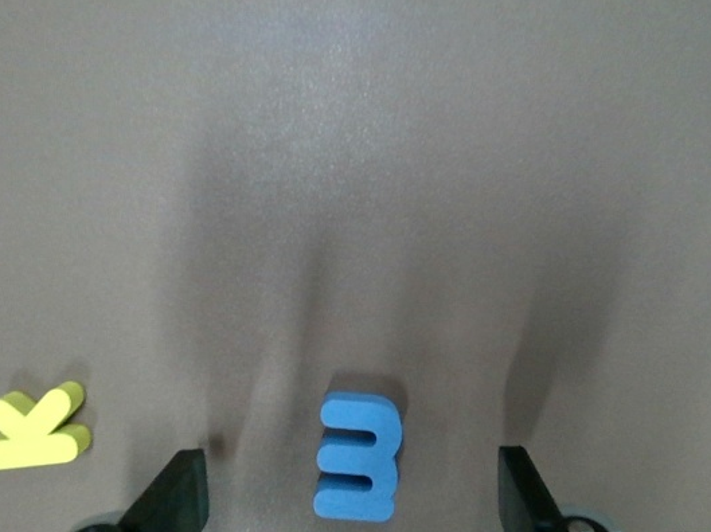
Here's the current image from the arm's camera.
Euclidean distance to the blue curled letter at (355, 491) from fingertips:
13 millimeters
